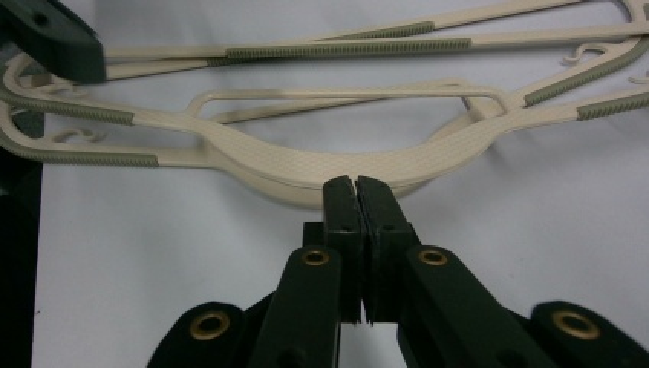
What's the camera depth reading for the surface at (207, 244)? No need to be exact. 15 centimeters
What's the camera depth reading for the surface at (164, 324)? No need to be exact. 14 centimeters
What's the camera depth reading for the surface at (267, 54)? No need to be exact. 21 centimeters
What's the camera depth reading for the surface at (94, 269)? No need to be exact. 15 centimeters
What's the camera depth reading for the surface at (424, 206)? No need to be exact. 15 centimeters
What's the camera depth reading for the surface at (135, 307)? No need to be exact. 14 centimeters
